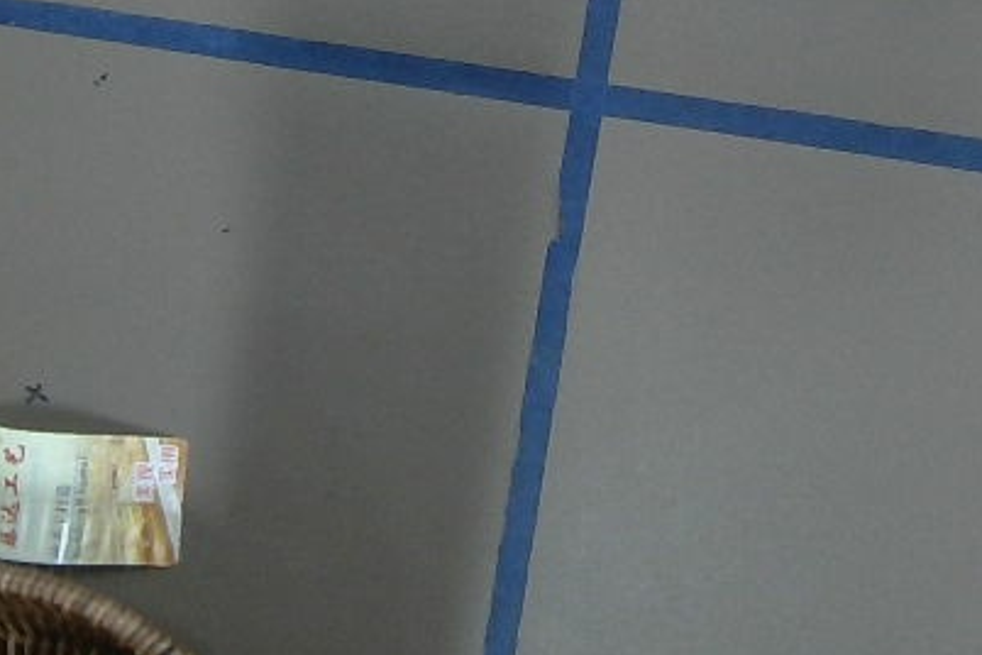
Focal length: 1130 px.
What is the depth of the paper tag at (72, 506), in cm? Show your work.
Actual span ≈ 4.2 cm
Opposite edges: (68, 563), (79, 434)
Apparent span = sqrt((79 - 68)^2 + (563 - 434)^2) = 129 px
Depth = focal length * actual span / apparent span = 1130 * 4.2 / 129 = 36.8 cm
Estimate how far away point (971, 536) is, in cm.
34.1
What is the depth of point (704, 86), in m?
0.35
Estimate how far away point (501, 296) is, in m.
0.36
